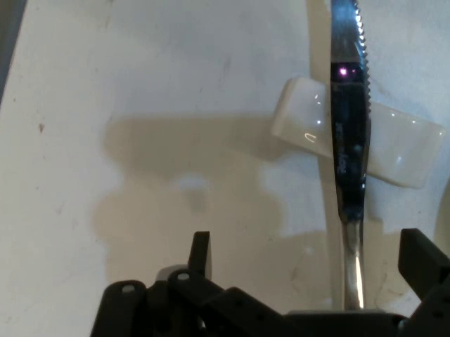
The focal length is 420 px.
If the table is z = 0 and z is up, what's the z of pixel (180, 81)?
It's 0.0 cm up.
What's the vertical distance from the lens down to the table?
The camera is at 22.2 cm.
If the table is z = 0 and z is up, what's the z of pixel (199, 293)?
It's 11.0 cm up.
